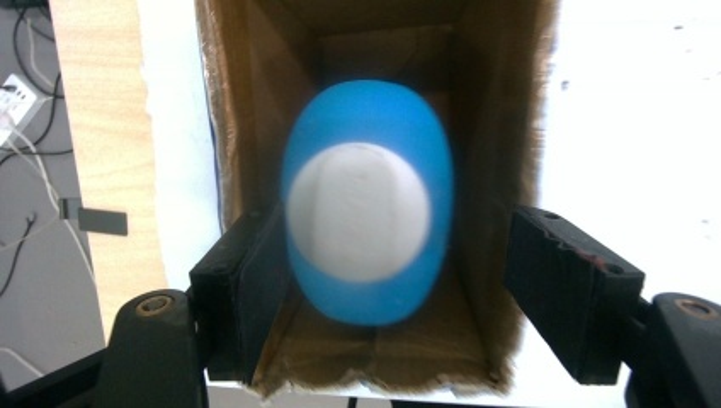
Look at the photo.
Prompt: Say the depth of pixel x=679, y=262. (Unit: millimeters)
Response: 300 mm.

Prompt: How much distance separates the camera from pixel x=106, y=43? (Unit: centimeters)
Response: 28.4 cm.

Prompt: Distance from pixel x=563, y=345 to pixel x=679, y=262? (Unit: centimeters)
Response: 31.2 cm.

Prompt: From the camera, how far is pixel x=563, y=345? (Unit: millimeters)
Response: 77 mm.

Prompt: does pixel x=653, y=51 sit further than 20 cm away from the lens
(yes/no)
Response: Yes.

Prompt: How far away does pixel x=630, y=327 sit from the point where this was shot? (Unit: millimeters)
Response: 67 mm.

